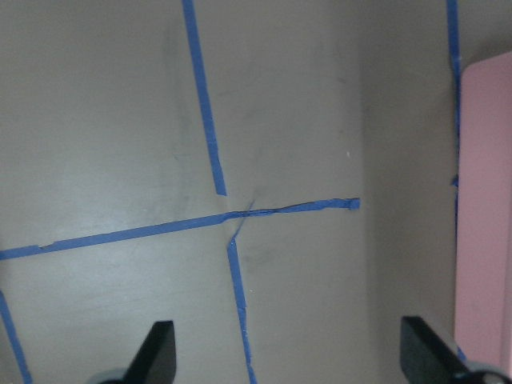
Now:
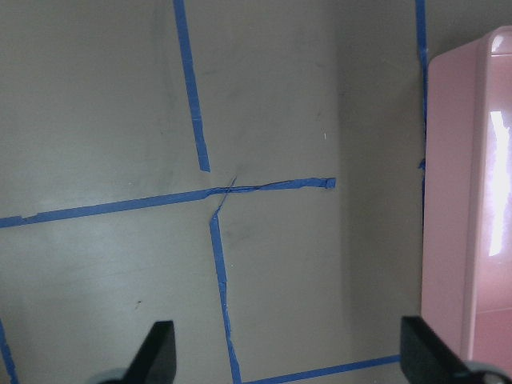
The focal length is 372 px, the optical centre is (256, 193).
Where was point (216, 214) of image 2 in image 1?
[234, 239]
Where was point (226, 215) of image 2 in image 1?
[243, 239]
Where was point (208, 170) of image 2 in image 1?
[224, 193]
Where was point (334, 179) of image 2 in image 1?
[358, 199]
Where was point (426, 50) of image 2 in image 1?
[459, 58]
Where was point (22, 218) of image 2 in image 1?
[39, 246]
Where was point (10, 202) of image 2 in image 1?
[25, 230]
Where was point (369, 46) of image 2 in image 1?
[394, 57]
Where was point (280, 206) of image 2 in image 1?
[301, 229]
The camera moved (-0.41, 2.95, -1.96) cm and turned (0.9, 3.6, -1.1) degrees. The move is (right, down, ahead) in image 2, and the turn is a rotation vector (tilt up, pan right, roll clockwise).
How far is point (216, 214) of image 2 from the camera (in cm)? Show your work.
Same point in image 1: (234, 239)
Lens distortion: small
Without the rotation = (234, 239) rotated by (-0.9, -3.6, 1.1) degrees = (209, 245)
Parallax in y = 245 - 214 = 31 px
Pixels from centre = 245 - 193 = 52 px
Depth = (focal length * move down - pixels from centre * move ahead) / parallax = (372 * 2.95 - 52 * (-1.96)) / 31 = (1097.4 - (-101.92)) / 31 = 1199.32 / 31 = 38.7 cm
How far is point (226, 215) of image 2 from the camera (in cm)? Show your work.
Same point in image 1: (243, 239)
Lens distortion: small
Without the rotation = (243, 239) rotated by (-0.9, -3.6, 1.1) degrees = (219, 245)
Parallax in y = 245 - 215 = 30 px
Pixels from centre = 245 - 193 = 52 px
Depth = (focal length * move down - pixels from centre * move ahead) / parallax = (372 * 2.95 - 52 * (-1.96)) / 30 = (1097.4 - (-101.92)) / 30 = 1199.32 / 30 = 40.0 cm
